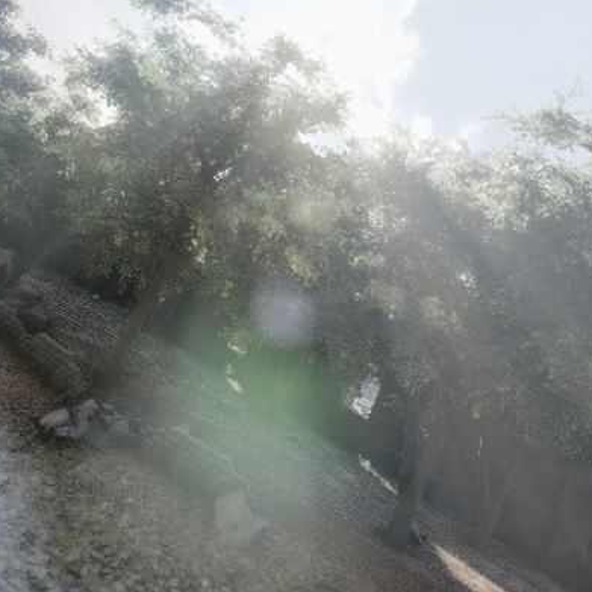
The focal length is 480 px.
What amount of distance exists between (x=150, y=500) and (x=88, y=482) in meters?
1.38

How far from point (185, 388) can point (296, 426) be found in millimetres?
5802

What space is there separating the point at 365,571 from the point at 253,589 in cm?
308

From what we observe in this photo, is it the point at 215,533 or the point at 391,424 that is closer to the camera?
the point at 215,533

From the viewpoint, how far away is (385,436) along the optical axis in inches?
987

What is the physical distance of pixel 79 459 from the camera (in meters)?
11.5

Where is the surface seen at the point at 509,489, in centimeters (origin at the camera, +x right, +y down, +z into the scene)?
(949, 851, 2231)

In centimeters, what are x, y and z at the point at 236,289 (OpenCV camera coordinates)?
(-257, -33, 2121)

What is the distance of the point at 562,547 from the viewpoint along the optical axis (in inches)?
822

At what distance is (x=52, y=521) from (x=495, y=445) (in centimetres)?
1952

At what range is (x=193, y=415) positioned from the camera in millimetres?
15768

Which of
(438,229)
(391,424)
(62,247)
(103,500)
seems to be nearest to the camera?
(103,500)

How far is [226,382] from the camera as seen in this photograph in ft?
84.7

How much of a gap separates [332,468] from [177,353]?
1174cm

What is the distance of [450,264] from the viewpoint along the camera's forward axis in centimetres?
1213

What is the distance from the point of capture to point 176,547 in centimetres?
1002

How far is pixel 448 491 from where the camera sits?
23.2m

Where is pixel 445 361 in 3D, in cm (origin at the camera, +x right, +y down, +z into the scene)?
(400, 169, 1311)

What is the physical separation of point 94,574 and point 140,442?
13.5 ft

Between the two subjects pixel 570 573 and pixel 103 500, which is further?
pixel 570 573

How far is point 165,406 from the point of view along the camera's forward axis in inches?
616

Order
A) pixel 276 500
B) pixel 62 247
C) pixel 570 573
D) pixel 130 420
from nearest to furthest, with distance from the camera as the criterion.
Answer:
pixel 276 500 < pixel 130 420 < pixel 570 573 < pixel 62 247

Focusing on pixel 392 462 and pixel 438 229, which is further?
pixel 392 462
